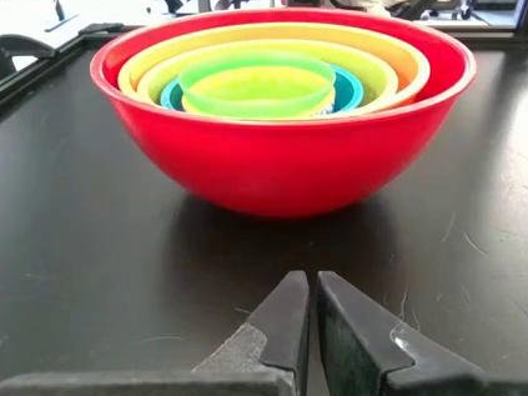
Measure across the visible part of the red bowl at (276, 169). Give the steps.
True size ~ 18.1 cm
Edge pixels: (116, 113), (447, 113)
Size in the image = 447 - 116 = 331 px
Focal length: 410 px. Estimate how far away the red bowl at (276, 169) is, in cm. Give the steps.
Distance = focal length * true size / size in the image = 410 * 18.1 / 331 = 22.4 cm
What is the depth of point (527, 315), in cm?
22.4
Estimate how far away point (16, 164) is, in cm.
35.7
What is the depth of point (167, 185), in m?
0.328
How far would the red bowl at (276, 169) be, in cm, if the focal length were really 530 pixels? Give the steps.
Distance = focal length * true size / size in the image = 530 * 18.1 / 331 = 29.0 cm
